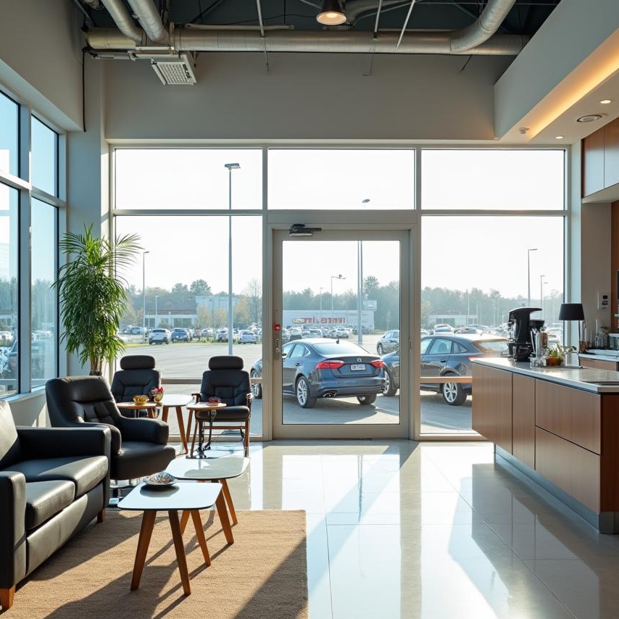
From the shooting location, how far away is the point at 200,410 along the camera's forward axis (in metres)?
6.74

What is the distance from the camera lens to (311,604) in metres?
3.33

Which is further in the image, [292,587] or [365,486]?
[365,486]

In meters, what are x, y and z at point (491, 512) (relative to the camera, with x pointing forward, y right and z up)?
(4.97, 1.35, -1.51)

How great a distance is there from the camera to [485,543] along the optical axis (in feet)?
14.0

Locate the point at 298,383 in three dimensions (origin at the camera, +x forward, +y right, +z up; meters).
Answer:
(8.17, -0.14, -0.90)

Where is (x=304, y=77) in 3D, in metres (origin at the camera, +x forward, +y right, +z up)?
(7.98, -0.06, 2.72)

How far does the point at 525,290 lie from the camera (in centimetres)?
829

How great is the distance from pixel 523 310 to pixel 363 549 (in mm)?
3574

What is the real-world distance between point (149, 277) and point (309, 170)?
7.65 feet

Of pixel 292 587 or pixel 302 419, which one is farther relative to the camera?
pixel 302 419

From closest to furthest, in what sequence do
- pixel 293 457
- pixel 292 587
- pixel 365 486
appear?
pixel 292 587 → pixel 365 486 → pixel 293 457

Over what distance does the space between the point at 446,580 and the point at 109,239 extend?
5.92 metres

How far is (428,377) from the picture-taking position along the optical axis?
26.9ft

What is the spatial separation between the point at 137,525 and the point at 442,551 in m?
2.10

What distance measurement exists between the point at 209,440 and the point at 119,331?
1.89 m

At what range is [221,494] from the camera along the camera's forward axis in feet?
13.6

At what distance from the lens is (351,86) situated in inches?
315

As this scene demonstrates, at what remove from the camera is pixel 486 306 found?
8.28m

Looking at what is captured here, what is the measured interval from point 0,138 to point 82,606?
14.6ft

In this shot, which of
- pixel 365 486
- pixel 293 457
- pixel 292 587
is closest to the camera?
pixel 292 587

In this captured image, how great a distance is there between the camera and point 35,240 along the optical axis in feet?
22.8
